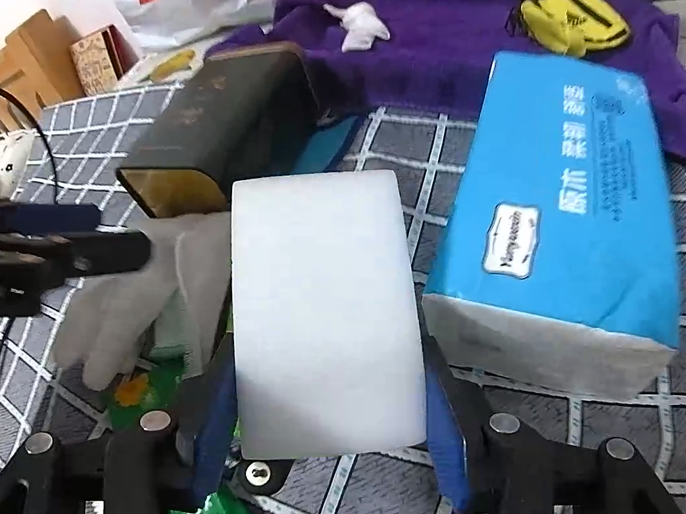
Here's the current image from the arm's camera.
estimated width of the white sponge ... 49 mm
range to the white sponge ... 102 mm
